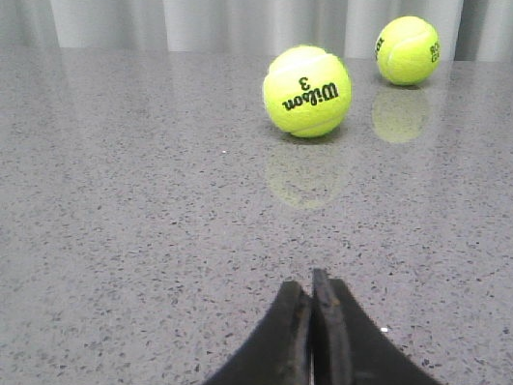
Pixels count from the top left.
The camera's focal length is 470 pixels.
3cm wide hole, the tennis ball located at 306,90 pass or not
no
